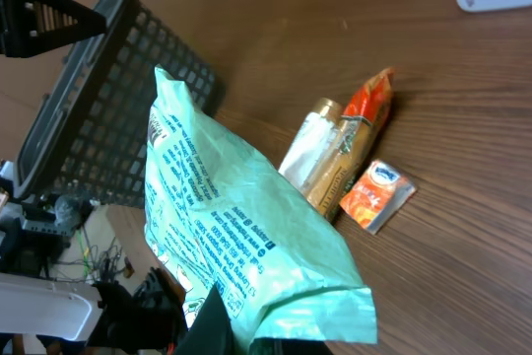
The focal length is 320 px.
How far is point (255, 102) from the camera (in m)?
0.643
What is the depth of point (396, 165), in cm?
39.6
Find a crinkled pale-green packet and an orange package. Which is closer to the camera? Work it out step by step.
Crinkled pale-green packet: at (240, 238), depth ≈ 8.1 cm
Orange package: at (382, 188), depth ≈ 36.5 cm
Compare the depths: 8.1 < 36.5
Answer: crinkled pale-green packet
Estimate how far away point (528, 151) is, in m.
0.310
